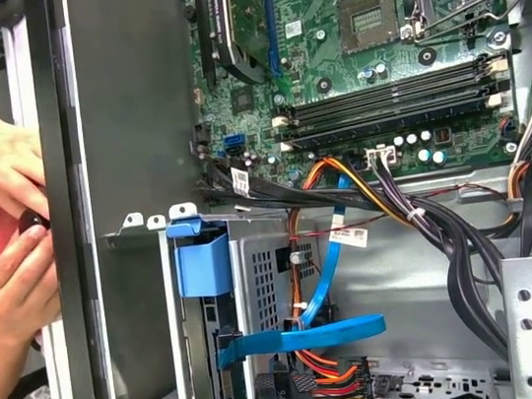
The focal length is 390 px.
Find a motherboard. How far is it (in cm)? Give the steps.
Position in the image: (302, 81)
Edges: (194, 93), (509, 93)
Apparent span = 509 − 194 = 315 px
Real span ≈ 24.6 cm
Depth = focal length × real span / apparent span = 390 × 24.6 / 315 = 30.5 cm
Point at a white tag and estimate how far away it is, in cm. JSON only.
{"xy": [238, 176], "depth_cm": 26.2}
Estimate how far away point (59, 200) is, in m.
0.217
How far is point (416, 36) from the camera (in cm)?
27.2
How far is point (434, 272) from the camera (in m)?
0.296
